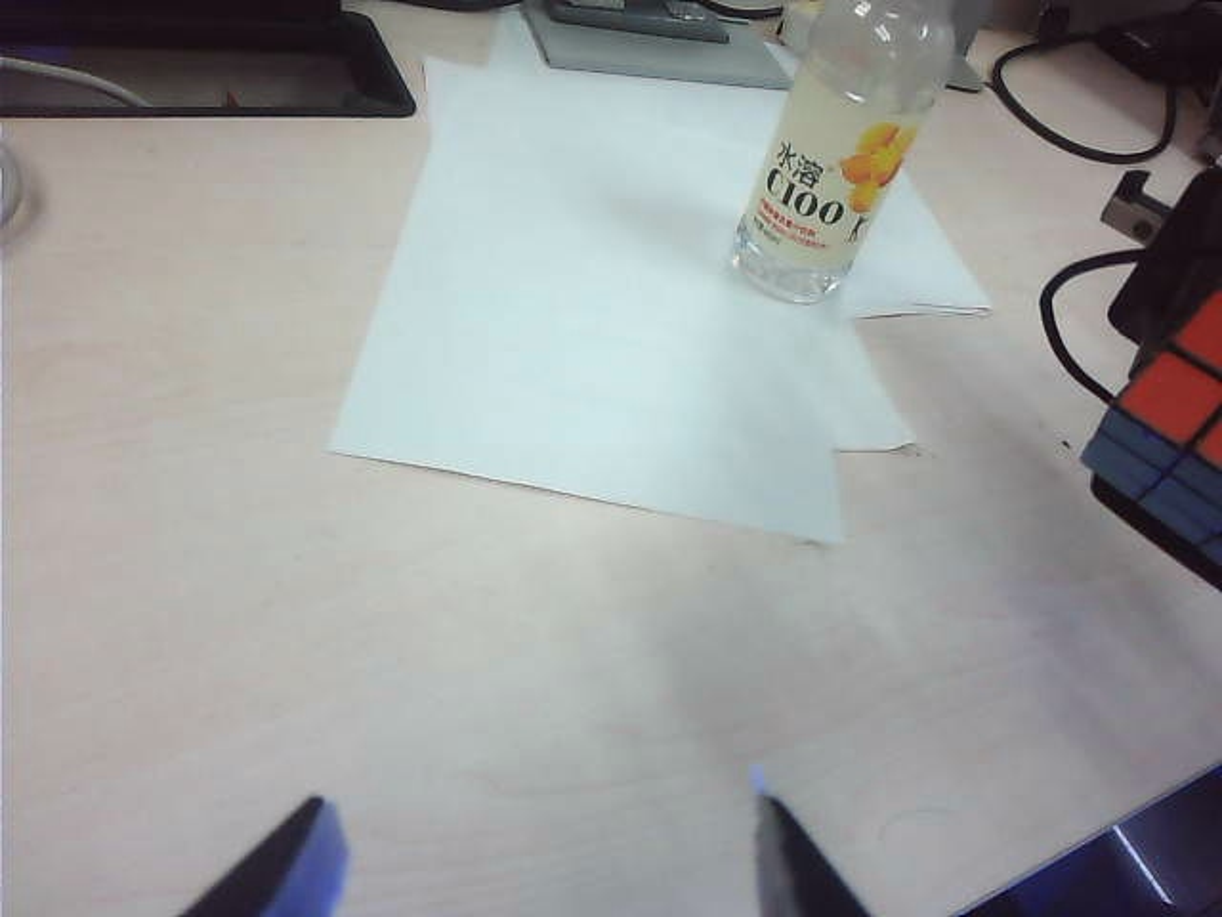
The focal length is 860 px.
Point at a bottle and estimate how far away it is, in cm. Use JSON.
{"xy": [871, 75], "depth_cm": 37.4}
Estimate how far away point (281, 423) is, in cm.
33.1
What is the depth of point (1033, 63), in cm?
79.3
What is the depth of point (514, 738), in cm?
27.5
